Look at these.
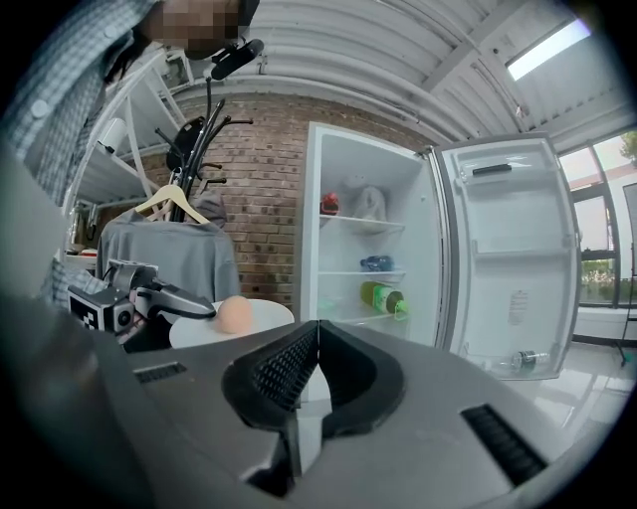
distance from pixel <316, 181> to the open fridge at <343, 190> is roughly 401 mm
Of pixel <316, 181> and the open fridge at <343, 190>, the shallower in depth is pixel <316, 181>.
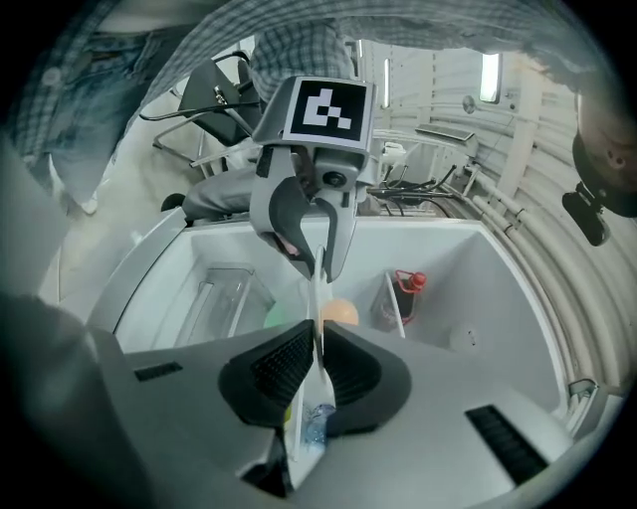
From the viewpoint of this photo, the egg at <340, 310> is 137 mm away.
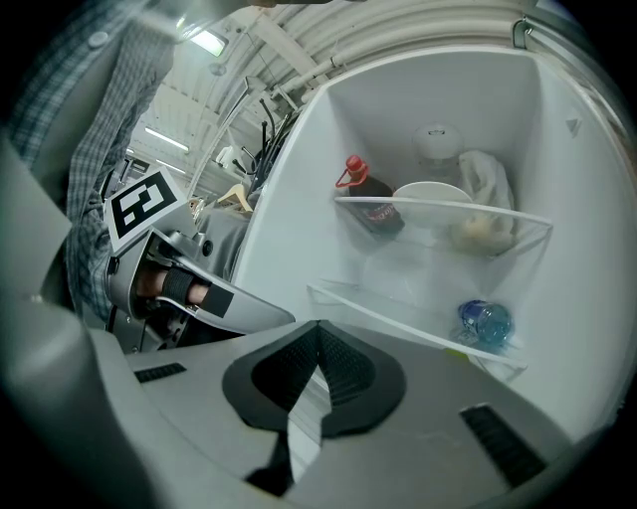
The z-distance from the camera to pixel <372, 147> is 375 mm.
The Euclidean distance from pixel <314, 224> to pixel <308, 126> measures 195 mm.
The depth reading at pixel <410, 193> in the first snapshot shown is 566 mm.
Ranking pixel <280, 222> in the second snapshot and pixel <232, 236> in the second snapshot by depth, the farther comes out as pixel <232, 236> in the second snapshot.
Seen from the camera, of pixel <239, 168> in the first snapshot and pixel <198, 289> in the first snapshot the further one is pixel <239, 168> in the first snapshot.
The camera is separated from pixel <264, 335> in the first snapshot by 79 mm.
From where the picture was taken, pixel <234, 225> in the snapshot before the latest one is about 331 mm away.
